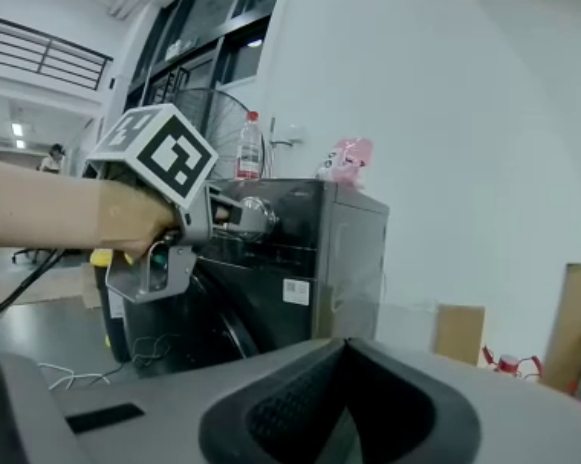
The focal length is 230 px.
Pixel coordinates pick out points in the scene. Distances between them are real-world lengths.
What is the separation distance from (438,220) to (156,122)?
0.96 meters

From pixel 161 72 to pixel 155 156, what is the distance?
142.18 inches

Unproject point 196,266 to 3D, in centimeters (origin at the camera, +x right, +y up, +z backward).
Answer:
(-16.6, -5.9, -41.0)

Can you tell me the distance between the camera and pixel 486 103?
666 mm

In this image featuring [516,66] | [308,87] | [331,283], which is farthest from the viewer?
[308,87]

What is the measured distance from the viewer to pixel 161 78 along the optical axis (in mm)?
2719

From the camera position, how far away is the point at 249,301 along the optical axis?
358 millimetres

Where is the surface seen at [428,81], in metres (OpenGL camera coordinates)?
(0.584, 0.691, -0.799)

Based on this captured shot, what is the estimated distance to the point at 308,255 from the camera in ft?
1.01

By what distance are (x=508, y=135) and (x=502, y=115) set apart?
94 millimetres

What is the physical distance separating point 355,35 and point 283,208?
125.0cm

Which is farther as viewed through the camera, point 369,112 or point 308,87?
point 308,87

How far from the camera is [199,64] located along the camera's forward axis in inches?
89.39

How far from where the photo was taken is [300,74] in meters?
1.17

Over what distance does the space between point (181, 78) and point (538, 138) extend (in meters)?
3.30

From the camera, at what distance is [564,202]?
0.51m

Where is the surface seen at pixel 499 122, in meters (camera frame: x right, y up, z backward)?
(0.831, 0.467, -0.646)

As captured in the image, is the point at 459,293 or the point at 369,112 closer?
the point at 459,293

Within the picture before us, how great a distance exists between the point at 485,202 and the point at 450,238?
0.701ft

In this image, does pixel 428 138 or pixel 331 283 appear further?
pixel 428 138

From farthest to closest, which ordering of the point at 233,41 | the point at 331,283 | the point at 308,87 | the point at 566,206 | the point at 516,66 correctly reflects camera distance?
the point at 233,41 → the point at 308,87 → the point at 516,66 → the point at 566,206 → the point at 331,283

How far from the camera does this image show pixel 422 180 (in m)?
0.85

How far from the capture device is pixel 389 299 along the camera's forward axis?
37.49 inches
